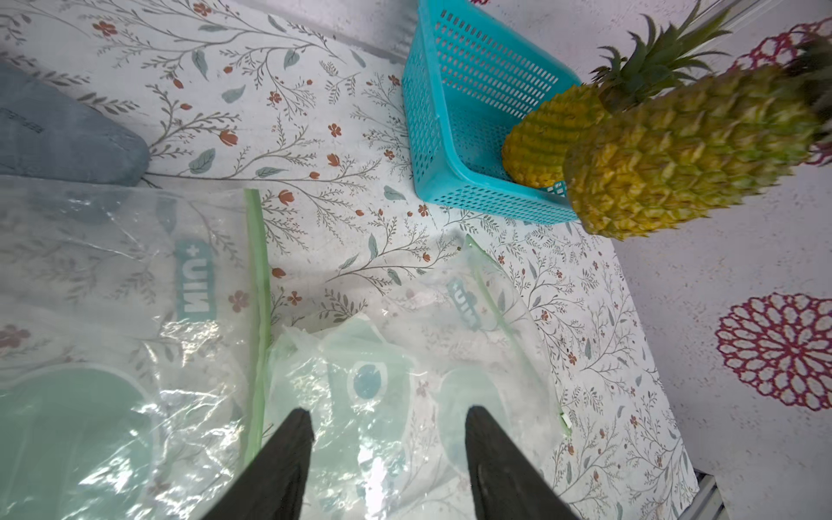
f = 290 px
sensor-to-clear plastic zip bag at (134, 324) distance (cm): 20.8
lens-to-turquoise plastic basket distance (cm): 45.6
